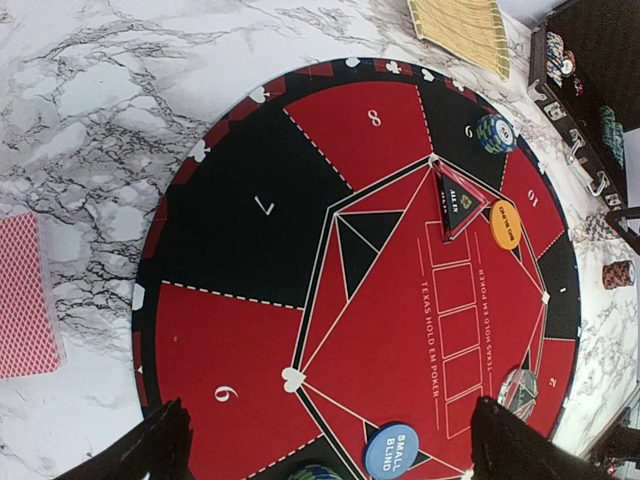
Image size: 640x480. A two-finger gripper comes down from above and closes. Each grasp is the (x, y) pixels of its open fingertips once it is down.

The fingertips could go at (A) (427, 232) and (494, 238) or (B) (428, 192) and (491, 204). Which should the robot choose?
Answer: B

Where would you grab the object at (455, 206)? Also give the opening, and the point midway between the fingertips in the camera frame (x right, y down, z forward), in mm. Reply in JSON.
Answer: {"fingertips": [[446, 156], [473, 234]], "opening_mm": 72, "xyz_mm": [117, -45, 276]}

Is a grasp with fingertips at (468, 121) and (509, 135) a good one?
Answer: Yes

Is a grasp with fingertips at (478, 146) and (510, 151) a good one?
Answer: Yes

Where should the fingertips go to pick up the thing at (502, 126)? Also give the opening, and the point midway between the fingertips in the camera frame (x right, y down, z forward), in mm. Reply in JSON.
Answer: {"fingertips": [[477, 109], [505, 165]], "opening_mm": 64, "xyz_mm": [169, -112, 306]}

